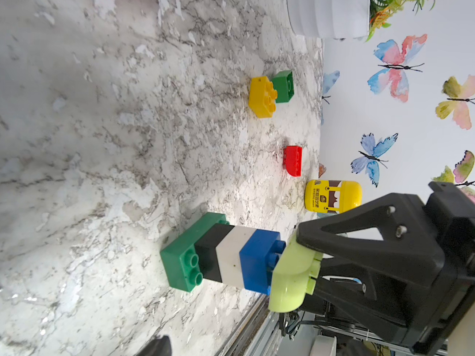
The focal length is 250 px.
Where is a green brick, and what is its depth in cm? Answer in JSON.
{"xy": [178, 255], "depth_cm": 17.2}
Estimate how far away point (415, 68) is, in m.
0.61
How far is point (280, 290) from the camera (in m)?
0.15
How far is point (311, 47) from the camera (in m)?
0.52
